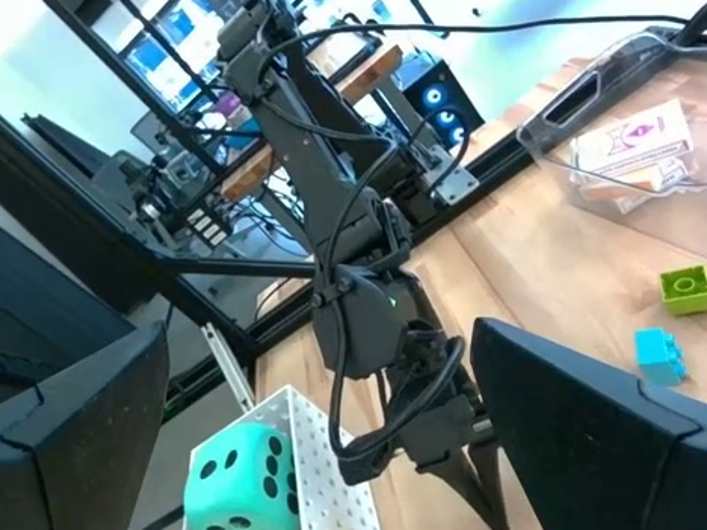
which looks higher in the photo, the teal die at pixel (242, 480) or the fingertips the fingertips
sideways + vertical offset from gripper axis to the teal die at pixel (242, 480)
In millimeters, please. 44 mm to the left / 234 mm down
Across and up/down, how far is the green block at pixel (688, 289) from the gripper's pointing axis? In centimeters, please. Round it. 31 cm to the right / 10 cm down
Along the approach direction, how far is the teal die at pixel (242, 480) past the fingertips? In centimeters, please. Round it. about 20 cm
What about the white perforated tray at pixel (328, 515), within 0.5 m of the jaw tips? yes
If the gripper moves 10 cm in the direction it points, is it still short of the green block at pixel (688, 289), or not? yes
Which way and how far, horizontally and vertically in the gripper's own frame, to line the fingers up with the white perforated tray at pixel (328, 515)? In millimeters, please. 25 mm to the right / 276 mm down
